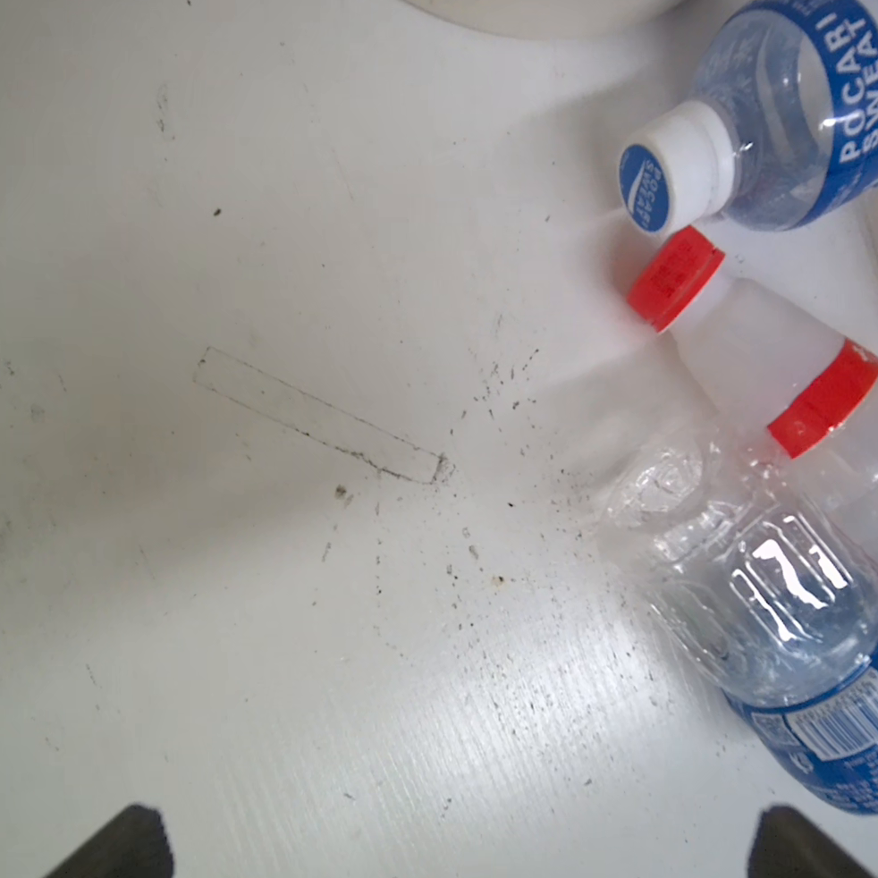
**Question:** From the camera's view, does the Pocari Sweat bottle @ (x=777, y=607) sit left or right of the gripper?
**Answer:** Right.

**Question:** gripper goes 2 inches forward, fingertips past the Pocari Sweat bottle?
**Answer:** No.

